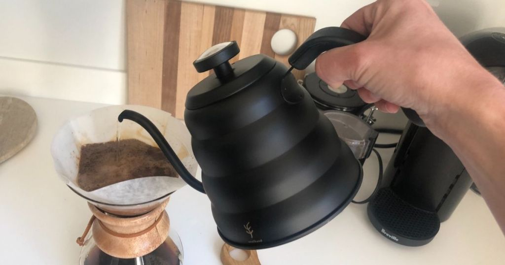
Along its longest axis, the kettle lid at (x=225, y=74) measures 0.084 m.
The kettle lid at (x=225, y=74) sits 0.548 m from the camera.
Out of the paper coffee filter at (x=123, y=131) and the kettle handle at (x=331, y=43), closest to the camera is the kettle handle.
